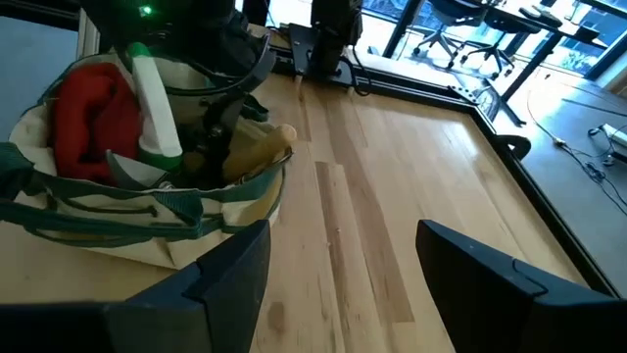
Please provide the x, y, z coordinates, in cm, of the wooden handle in a frame centered at the closed fingertips of the gripper and aligned with the camera (x right, y down, z forward).
Answer: [-6.1, -4.3, 14.6]
